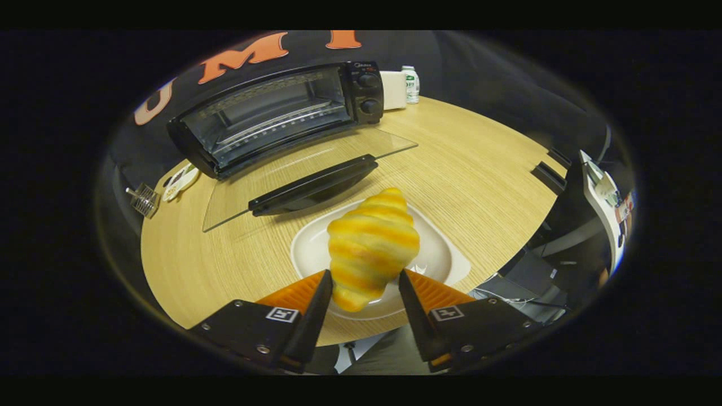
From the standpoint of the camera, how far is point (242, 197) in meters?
0.247

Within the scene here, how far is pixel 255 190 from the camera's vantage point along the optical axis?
0.830 feet

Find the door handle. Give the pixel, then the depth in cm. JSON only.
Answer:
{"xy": [313, 186], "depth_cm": 18.7}

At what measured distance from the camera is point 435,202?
0.226 metres

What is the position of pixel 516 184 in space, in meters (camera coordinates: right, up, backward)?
(0.264, 0.052, -0.241)

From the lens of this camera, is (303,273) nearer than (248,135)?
Yes

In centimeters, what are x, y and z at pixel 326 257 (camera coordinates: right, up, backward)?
(-4.2, -5.8, -19.0)

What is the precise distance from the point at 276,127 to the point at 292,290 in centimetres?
32.5

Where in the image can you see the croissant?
[372, 248]

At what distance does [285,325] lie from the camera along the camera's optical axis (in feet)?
0.208

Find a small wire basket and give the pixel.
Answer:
[145, 198]

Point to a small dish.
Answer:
[181,180]

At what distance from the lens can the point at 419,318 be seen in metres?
0.082

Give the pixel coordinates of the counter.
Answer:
(479, 163)

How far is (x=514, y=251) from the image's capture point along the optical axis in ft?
0.567

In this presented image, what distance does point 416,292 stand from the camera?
10.3 centimetres

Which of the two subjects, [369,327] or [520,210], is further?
[520,210]

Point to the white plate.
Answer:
[440, 256]

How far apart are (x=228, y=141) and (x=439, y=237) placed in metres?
0.385

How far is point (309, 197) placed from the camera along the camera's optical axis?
0.632 ft

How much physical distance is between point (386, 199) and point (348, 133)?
0.232 m

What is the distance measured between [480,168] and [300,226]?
29.7cm
